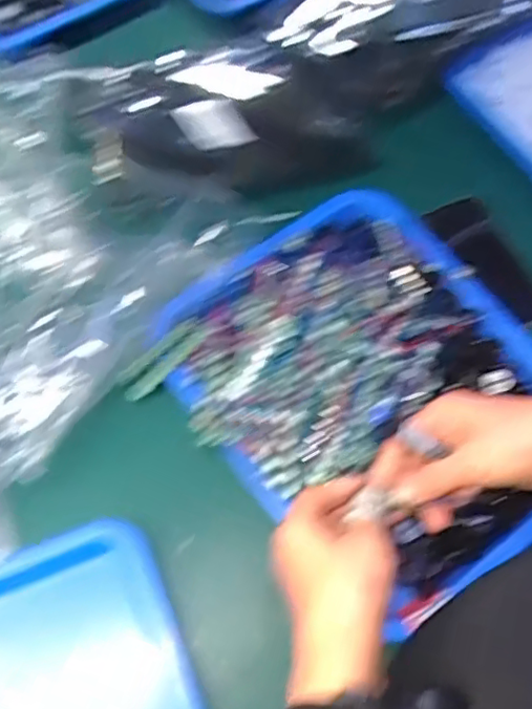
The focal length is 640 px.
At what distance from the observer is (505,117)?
723mm

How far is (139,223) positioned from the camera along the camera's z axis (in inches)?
25.67

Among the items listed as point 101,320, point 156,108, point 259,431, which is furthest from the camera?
point 156,108

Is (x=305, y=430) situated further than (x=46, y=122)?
No

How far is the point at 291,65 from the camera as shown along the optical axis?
0.751m

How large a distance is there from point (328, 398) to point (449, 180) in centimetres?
33.5

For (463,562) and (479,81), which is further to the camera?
(479,81)

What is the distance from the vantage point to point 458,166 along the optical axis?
2.388 ft

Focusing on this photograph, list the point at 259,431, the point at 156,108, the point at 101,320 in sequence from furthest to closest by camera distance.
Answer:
the point at 156,108, the point at 101,320, the point at 259,431

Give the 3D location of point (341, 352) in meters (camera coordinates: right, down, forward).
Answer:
(0.066, 0.000, 0.558)

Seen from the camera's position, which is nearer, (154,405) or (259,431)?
(259,431)

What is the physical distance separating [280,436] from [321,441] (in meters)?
0.036

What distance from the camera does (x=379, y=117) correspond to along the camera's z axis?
709mm

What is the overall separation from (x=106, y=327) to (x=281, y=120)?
317 millimetres

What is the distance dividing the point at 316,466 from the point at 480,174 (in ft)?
1.313

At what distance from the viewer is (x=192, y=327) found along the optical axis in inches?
24.27

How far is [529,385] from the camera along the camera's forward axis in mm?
624

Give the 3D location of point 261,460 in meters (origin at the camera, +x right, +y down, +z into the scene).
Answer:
(-0.003, 0.091, 0.534)

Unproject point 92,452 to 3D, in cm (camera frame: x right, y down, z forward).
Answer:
(-16.3, 9.4, 59.9)

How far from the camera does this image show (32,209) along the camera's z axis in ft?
2.036

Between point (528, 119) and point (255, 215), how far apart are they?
315 millimetres

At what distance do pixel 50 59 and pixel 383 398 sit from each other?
0.553 m

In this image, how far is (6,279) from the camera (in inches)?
23.68
